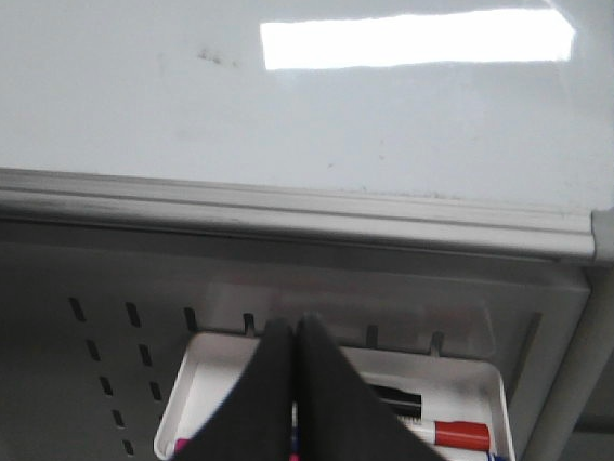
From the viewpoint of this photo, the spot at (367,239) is two hundred twenty-six millimetres away.
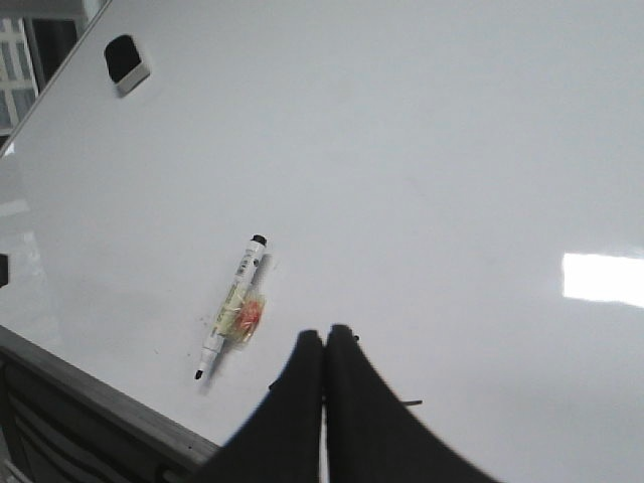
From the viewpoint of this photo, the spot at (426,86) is four hundred fifty-nine millimetres away.
